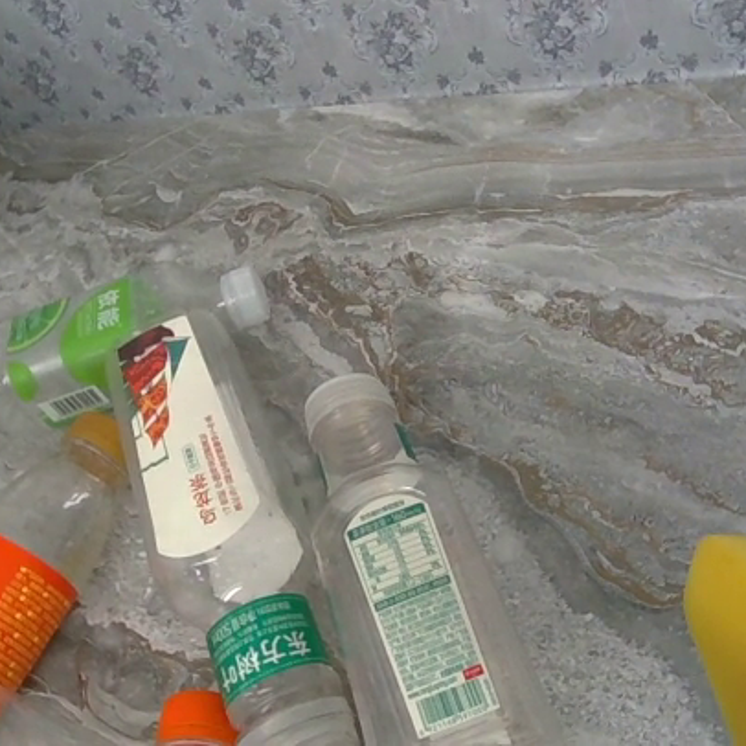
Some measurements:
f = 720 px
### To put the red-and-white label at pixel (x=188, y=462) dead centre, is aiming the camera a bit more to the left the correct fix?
Yes.

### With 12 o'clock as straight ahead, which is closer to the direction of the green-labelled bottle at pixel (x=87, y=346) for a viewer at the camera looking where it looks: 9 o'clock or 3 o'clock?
9 o'clock.

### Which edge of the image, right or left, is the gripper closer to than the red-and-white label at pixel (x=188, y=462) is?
Right.

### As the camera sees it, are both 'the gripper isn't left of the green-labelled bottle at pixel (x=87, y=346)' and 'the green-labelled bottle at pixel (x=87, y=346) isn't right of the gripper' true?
Yes.

